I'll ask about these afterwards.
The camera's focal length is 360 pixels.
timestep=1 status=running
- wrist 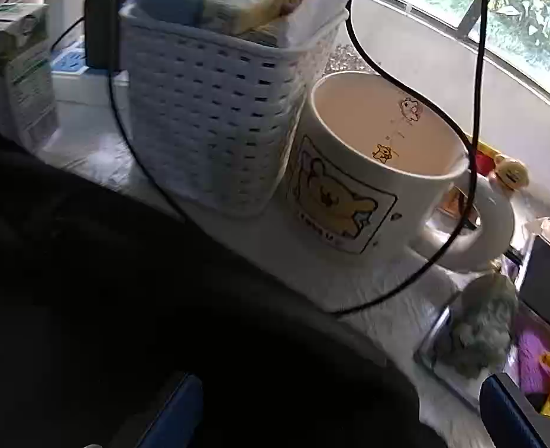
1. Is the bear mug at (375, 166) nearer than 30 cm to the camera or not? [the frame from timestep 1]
yep
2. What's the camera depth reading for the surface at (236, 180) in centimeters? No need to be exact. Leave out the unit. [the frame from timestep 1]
19
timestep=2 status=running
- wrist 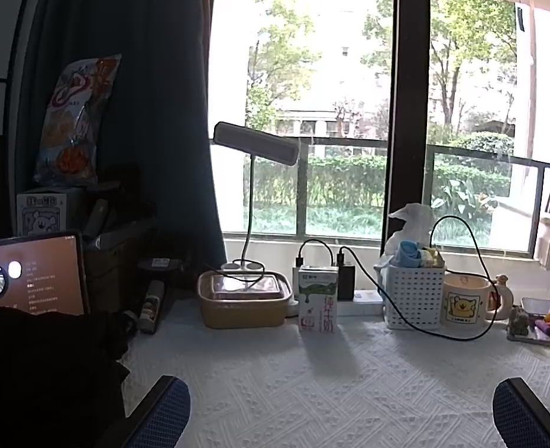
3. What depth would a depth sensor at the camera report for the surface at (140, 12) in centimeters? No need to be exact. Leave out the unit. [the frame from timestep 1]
13
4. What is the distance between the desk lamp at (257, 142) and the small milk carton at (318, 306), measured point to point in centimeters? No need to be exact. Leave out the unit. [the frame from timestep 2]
29
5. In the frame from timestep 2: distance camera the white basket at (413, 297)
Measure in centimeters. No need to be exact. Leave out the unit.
57
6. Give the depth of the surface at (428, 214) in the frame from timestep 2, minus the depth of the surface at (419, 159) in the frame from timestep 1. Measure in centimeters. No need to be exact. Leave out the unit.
46
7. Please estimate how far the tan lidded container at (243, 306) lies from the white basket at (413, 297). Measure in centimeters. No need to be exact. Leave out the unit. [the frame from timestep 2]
28
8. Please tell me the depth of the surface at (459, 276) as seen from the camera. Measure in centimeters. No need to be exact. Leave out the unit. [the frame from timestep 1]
22
